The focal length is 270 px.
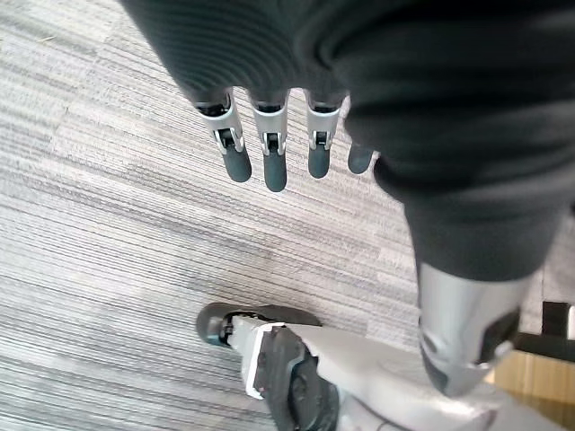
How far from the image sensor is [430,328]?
7.3 cm

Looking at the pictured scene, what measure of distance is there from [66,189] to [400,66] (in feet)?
1.593

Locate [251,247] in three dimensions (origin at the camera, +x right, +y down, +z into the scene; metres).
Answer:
(-0.070, 0.040, 0.433)

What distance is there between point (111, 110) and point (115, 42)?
113 mm

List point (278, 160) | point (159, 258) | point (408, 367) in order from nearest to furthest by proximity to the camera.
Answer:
1. point (408, 367)
2. point (278, 160)
3. point (159, 258)

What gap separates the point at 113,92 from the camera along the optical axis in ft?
1.359

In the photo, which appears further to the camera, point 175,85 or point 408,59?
point 175,85

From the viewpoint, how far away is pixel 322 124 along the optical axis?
147 millimetres

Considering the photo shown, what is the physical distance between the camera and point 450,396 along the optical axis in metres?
0.078

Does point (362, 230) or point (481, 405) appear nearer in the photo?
point (481, 405)

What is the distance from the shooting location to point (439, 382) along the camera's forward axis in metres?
0.076

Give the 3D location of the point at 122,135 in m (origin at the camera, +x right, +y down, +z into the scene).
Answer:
(-0.261, -0.132, 0.411)

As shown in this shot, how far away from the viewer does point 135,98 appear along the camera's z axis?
0.421 meters

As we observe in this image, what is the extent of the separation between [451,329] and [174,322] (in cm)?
40.9

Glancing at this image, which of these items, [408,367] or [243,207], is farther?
[243,207]

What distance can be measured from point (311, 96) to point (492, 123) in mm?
80

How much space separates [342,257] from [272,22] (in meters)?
0.425

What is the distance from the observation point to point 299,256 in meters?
0.448

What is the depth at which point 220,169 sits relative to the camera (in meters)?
0.441

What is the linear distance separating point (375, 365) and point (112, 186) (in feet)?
1.407

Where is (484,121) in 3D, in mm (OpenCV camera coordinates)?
(30, -16, 43)

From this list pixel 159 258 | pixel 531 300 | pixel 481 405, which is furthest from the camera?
pixel 531 300

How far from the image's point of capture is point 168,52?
0.240 ft
